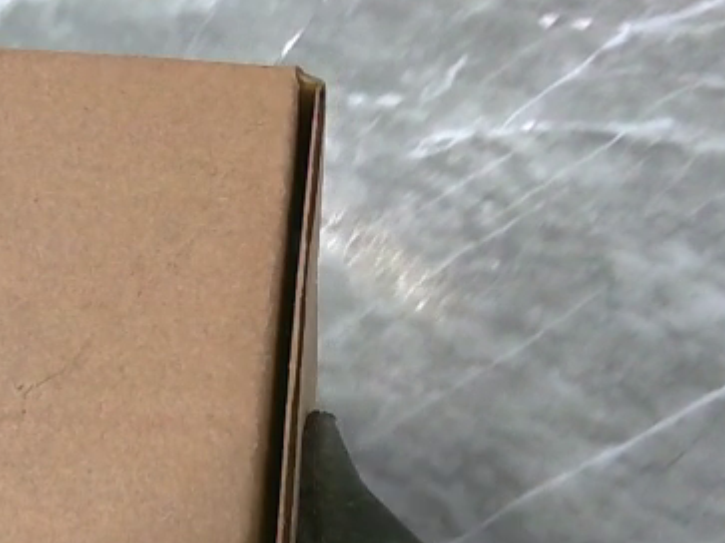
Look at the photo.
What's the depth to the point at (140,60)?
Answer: 3.5 in
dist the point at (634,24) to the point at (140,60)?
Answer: 8.1 in
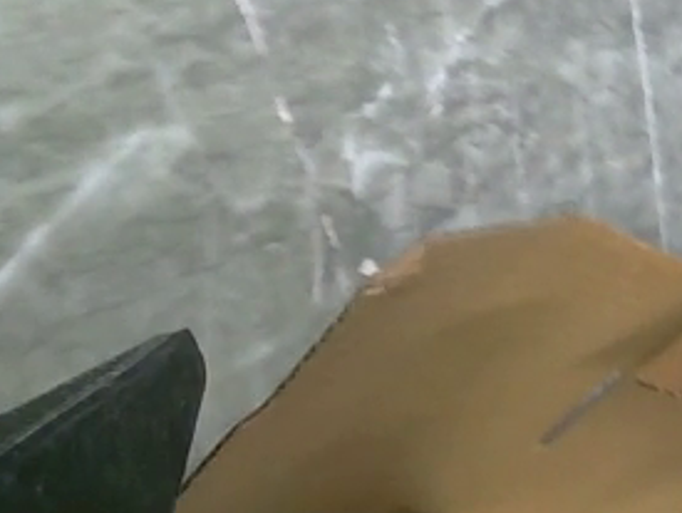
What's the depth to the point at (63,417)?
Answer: 4.4 in
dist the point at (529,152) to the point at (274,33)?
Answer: 4.2 in
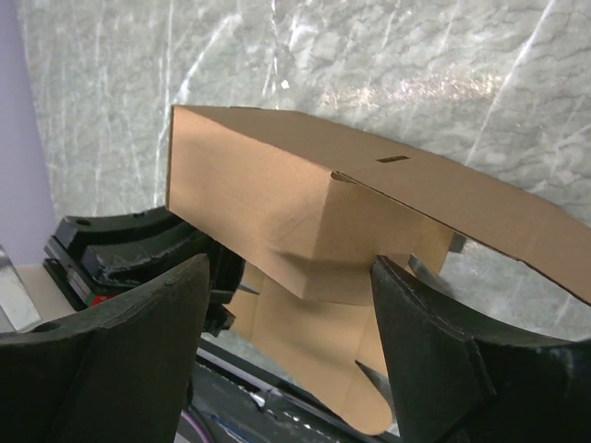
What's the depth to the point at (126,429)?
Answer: 3.2 in
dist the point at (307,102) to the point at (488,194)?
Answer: 5.7 in
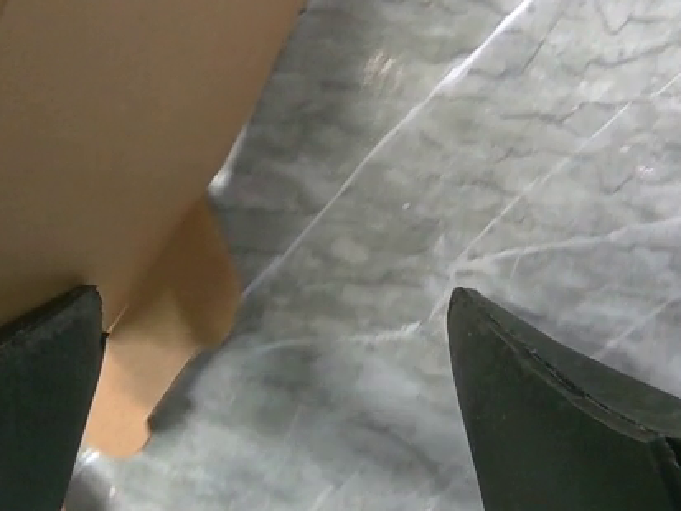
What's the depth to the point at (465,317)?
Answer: 5.4 in
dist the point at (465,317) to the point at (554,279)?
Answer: 1.5 in
